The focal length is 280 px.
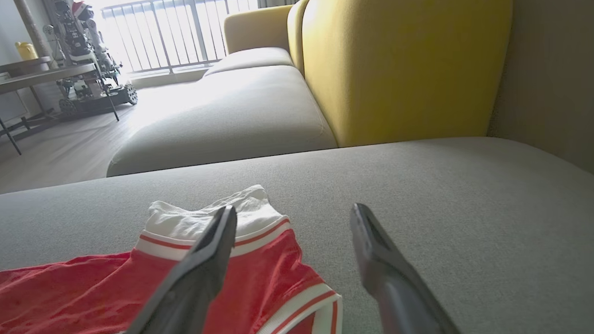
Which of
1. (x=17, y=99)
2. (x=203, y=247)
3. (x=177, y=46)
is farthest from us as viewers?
(x=177, y=46)

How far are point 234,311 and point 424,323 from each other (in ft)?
0.598

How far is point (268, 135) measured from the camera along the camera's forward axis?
2.170 ft

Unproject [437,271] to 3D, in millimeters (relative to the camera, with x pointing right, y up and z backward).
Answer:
(115, -86, -236)

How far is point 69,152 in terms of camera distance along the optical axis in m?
1.710

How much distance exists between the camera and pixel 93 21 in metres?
2.345

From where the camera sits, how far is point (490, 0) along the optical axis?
0.475 m

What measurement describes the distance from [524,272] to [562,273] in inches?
1.14

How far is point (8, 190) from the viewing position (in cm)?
134.4

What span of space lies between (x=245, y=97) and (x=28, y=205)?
0.621 metres

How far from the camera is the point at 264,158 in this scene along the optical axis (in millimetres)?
463

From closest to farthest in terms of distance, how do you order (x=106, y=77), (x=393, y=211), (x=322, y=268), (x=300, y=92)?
(x=322, y=268) < (x=393, y=211) < (x=300, y=92) < (x=106, y=77)

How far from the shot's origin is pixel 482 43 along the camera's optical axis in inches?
19.84

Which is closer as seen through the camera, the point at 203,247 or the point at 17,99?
the point at 203,247

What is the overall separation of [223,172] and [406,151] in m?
0.284

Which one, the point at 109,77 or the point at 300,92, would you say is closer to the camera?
the point at 300,92

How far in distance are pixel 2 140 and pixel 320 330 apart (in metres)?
3.048

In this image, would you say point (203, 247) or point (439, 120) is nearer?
point (203, 247)

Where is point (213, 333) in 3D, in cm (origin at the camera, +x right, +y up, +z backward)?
(-6.0, -12.0, -20.3)

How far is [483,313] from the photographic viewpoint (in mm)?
203

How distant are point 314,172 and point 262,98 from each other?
1.722ft

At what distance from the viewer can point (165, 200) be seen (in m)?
0.370

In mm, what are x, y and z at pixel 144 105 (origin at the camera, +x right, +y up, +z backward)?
(-1374, 552, -2529)
